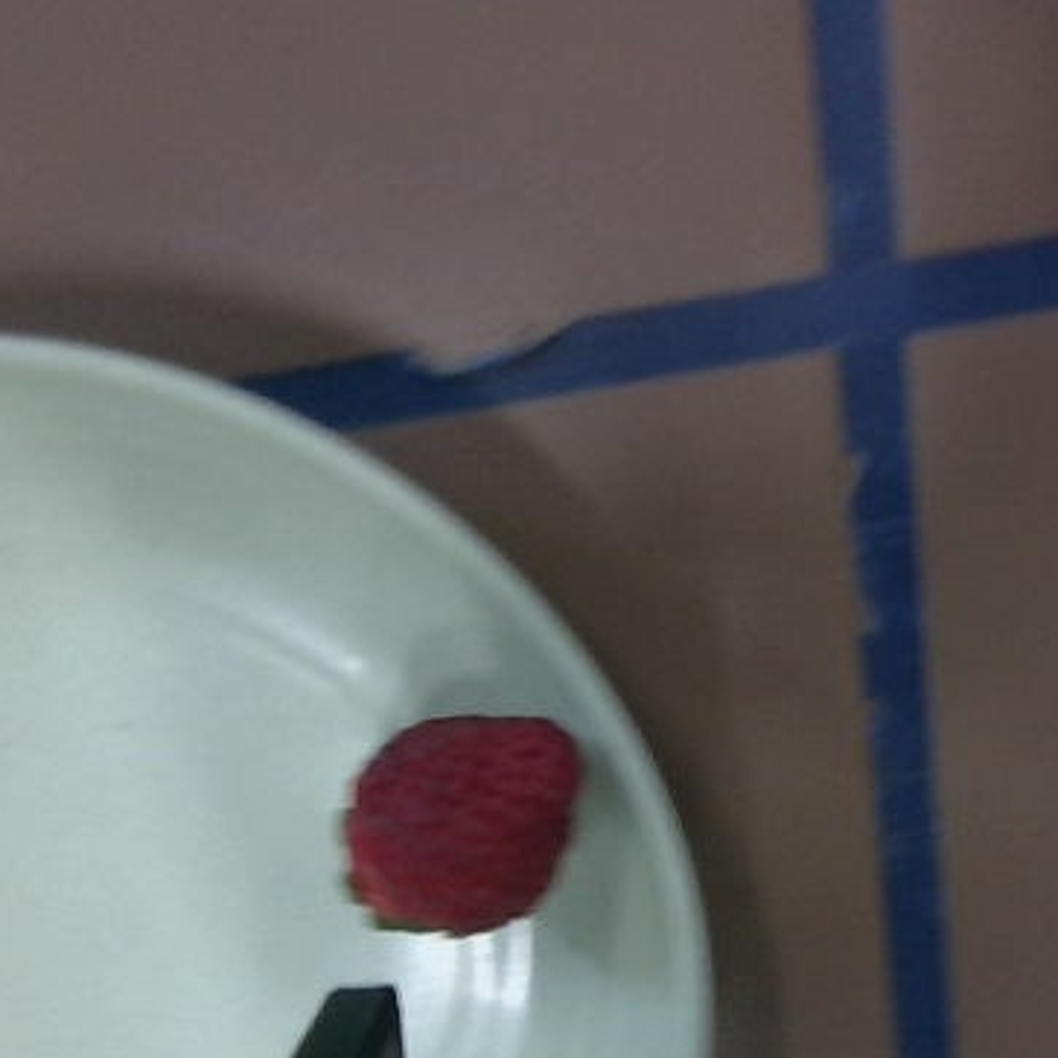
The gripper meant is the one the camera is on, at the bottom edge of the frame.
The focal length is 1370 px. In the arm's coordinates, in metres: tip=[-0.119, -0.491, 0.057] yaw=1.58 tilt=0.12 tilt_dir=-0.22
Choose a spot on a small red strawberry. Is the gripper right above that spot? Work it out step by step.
Small red strawberry: pixel (459, 820)
Spot straight below the gripper: (802, 826)
Error right in the image ≈ -0.046 m
Error up in the image ≈ 0.014 m
Image right, in the arm's axes = (cos(yaw), sin(yaw)) = (cos(1.58), sin(1.58)) = (-0.009, 1.000)
Image up, in the arm's axes = (-sin(yaw), cos(yaw)) = (-1.000, -0.009)
Move = error right × image right + error up × image up = -0.046 × (-0.009, 1.000) + 0.014 × (-1.000, -0.009) = (-0.014, -0.046) m
Target = tip + move = (-0.119, -0.491) + (-0.014, -0.046) = (-0.133, -0.537) m
Length of the move = √((-0.014)² + (-0.046)²) = 0.048 m
Lined up (within 0.02 m)? 0.048 ≥ 0.02, so no
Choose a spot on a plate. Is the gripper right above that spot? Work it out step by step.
Plate: pixel (100, 616)
Spot straight below the gripper: (802, 826)
Error right in the image ≈ -0.102 m
Error up in the image ≈ 0.036 m
Image right, in the arm's axes = (cos(yaw), sin(yaw)) = (cos(1.58), sin(1.58)) = (-0.009, 1.000)
Image up, in the arm's axes = (-sin(yaw), cos(yaw)) = (-1.000, -0.009)
Move = error right × image right + error up × image up = -0.102 × (-0.009, 1.000) + 0.036 × (-1.000, -0.009) = (-0.035, -0.102) m
Target = tip + move = (-0.119, -0.491) + (-0.035, -0.102) = (-0.154, -0.593) m
Length of the move = √((-0.035)² + (-0.102)²) = 0.108 m
Lined up (within 0.02 m)? 0.108 ≥ 0.02, so no
